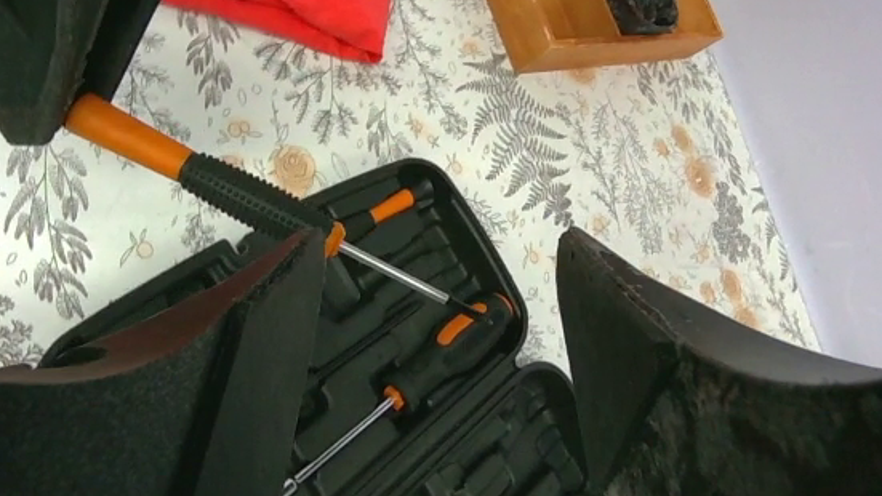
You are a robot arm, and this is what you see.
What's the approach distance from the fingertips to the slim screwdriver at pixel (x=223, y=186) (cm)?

~1.9 cm.

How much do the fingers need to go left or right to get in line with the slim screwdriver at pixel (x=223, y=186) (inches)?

Left by 2.2 in.

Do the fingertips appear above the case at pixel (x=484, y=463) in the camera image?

Yes.

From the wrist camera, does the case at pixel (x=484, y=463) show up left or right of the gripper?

Right.

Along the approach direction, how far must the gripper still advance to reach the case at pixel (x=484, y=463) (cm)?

~1.7 cm.

